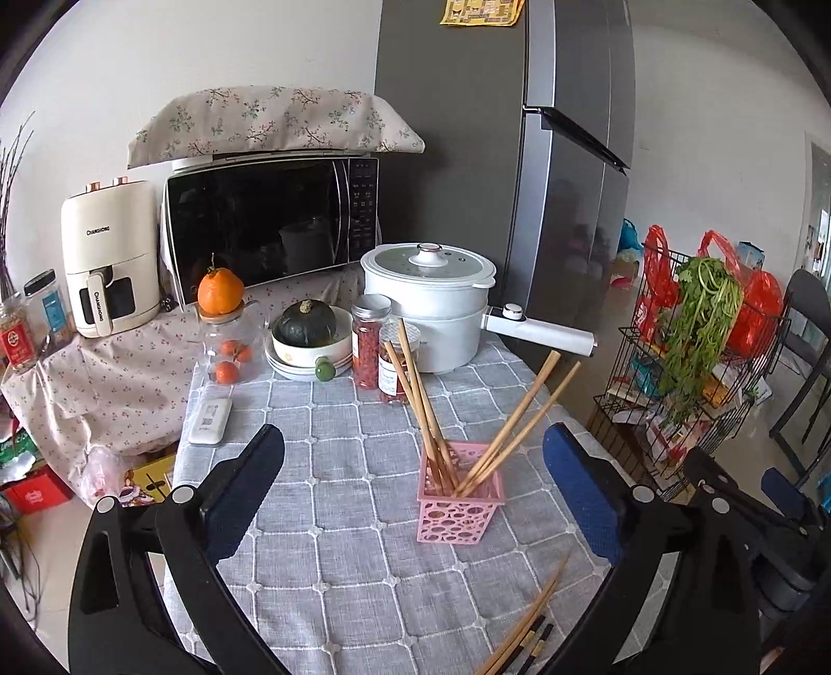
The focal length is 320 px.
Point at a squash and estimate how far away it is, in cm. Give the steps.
Location: (310, 322)
Edges: (305, 299), (305, 347)
Span in the image = 347 - 299 = 48 px
True span: about 7.9 cm
Depth = focal length * true span / span in the image = 320 * 7.9 / 48 = 52.7 cm
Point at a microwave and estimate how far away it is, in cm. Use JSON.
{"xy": [266, 216], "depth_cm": 53.4}
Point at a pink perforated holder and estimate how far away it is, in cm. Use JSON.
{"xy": [445, 518], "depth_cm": 27.0}
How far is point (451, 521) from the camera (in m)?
0.27
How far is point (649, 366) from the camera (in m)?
0.50
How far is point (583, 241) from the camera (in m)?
0.80
